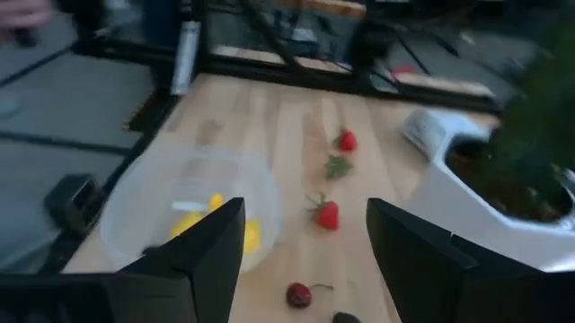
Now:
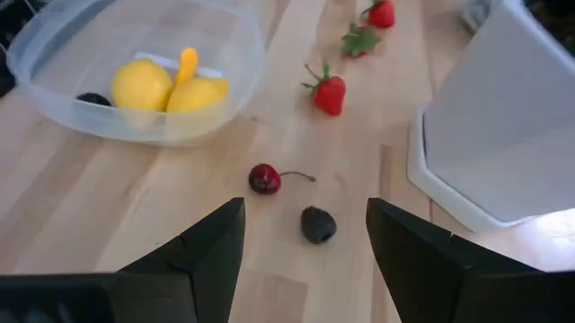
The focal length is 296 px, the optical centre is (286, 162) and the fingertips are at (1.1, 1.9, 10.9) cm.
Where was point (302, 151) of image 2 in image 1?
[317, 265]
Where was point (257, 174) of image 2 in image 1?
[292, 292]
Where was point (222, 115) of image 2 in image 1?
[262, 251]
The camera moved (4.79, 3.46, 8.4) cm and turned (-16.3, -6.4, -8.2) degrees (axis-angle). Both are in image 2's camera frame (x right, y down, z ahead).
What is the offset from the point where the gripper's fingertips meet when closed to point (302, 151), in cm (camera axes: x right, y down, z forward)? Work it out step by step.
Same point in image 1: (317, 265)
Lens distortion: small
Corrected for the turn = (317, 265) rotated by (16.3, 6.4, 8.2) degrees = (340, 183)
Shift in x = 340 - 302 = 38 px
Pixels from centre = 340 - 286 = 54 px
Depth = (focal length × move right - pixels from centre × move ahead) / shift = (296 × 4.79 - 54 × 8.4) / 38 = (1417.84 - 453.6) / 38 = 964.24 / 38 = 25.4 cm
Right of the camera = (x - centre x) × depth / focal length = (302 - 286) × 25.4 / 296 = 1.4 cm
Down from the camera = (y - centre y) × depth / focal length = (151 - 162) × 25.4 / 296 = -0.9 cm
Offset = (right, down, depth) - fingertips = (1.4, -0.9, 25.4) - (1.1, 1.9, 10.9) = (0.3, -2.8, 14.5) cm
Would the fingertips close on that exact spot? no
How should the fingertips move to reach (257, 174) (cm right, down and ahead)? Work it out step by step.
Same point in image 1: (292, 292)
Lens distortion: small
Corrected for the turn = (292, 292) rotated by (16.3, 6.4, 8.2) degrees = (312, 203)
Shift in x = 312 - 257 = 55 px
Pixels from centre = 312 - 286 = 26 px
Depth = (focal length × move right - pixels from centre × move ahead) / shift = (296 × 4.79 - 26 × 8.4) / 55 = (1417.84 - 218.4) / 55 = 1199.44 / 55 = 21.8 cm
Right of the camera = (x - centre x) × depth / focal length = (257 - 286) × 21.8 / 296 = -2.1 cm
Down from the camera = (y - centre y) × depth / focal length = (174 - 162) × 21.8 / 296 = 0.9 cm
Offset = (right, down, depth) - fingertips = (-2.1, 0.9, 21.8) - (1.1, 1.9, 10.9) = (-3.2, -1.0, 10.9) cm
Would the fingertips close on that exact spot? no
